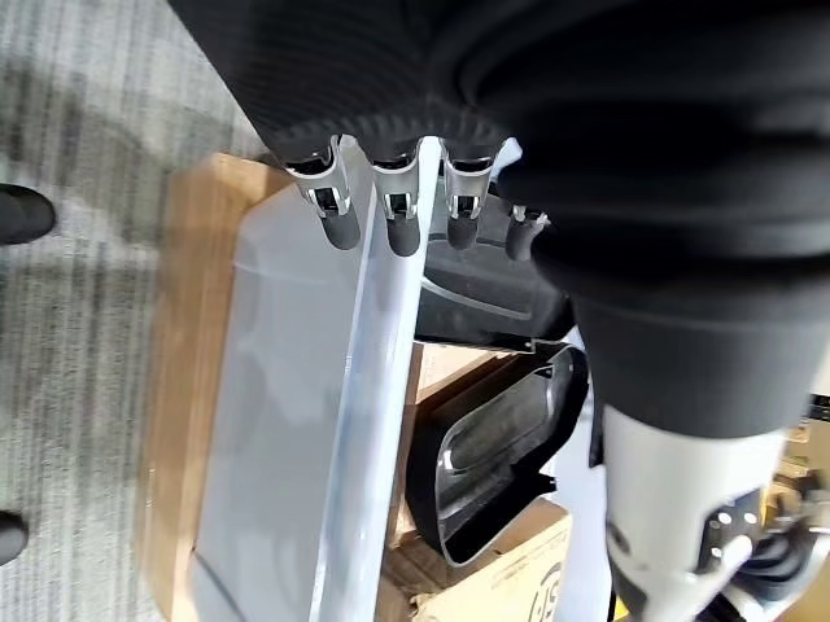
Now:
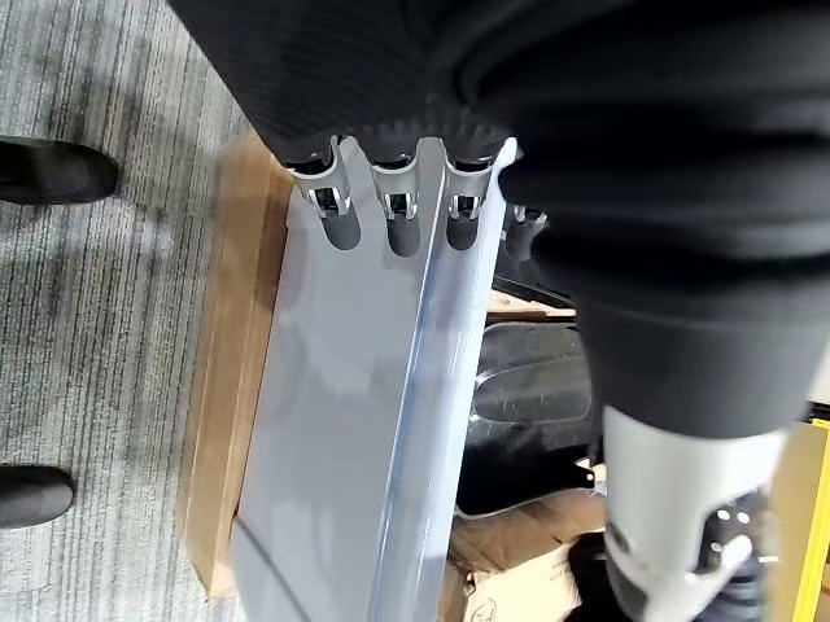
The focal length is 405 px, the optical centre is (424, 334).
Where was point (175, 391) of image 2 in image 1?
[127, 425]
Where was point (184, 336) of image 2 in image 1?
[134, 369]
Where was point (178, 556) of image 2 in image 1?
[138, 587]
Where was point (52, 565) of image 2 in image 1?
[7, 609]
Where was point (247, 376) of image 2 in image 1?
[199, 412]
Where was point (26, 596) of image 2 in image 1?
out of view
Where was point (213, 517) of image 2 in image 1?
[172, 551]
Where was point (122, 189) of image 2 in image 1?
[61, 227]
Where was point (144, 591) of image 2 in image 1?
out of view
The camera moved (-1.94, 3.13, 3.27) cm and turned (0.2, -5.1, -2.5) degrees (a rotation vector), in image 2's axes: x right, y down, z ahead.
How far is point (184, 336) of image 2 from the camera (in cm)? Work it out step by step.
Same point in image 1: (134, 369)
Lens distortion: small
With the camera's turn undone = (134, 369) rotated by (-0.2, 5.1, 2.5) degrees = (184, 357)
Parallax in y = 357 − 336 = 21 px
Pixels from centre = 357 − 334 = 23 px
Depth = (focal length × move down − pixels from centre × move ahead) / parallax = (405 × 3.13 − 23 × 3.27) / 21 = (1267.65 − 75.21) / 21 = 1192.44 / 21 = 56.8 cm
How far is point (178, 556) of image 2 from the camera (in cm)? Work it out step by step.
Same point in image 1: (138, 587)
Lens distortion: small
With the camera's turn undone = (138, 587) rotated by (-0.2, 5.1, 2.5) degrees = (179, 563)
Parallax in y = 563 − 556 = 7 px, too small to triangulate
Estimated depth ≈ 60.0 cm
